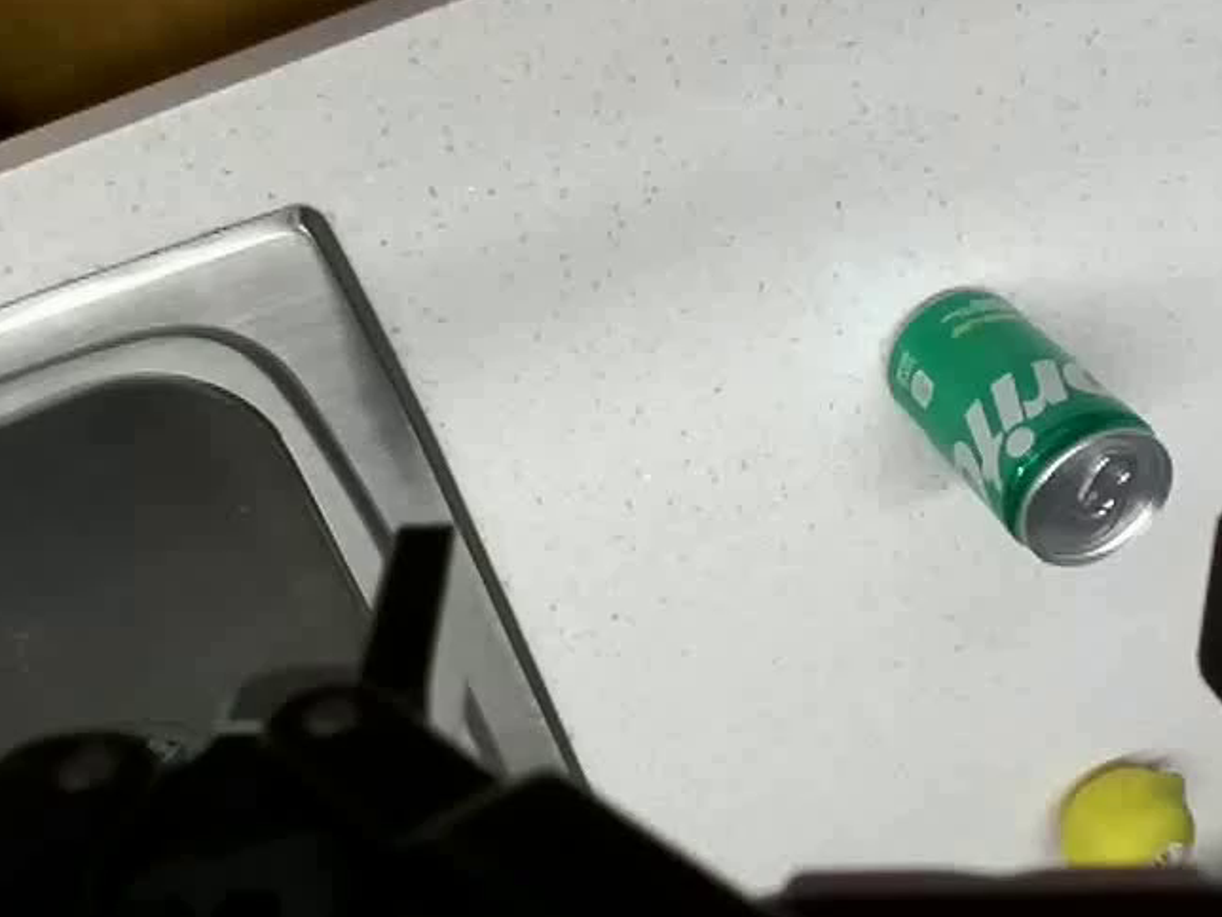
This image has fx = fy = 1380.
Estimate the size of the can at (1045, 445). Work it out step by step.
True size ≈ 11.2 cm
Edges: (913, 313), (1134, 534)
Size in pixels = sqrt((1134 - 913)^2 + (534 - 313)^2) = 313 px
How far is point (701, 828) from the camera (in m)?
0.64
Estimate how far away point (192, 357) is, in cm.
46.8
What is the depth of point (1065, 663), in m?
0.64
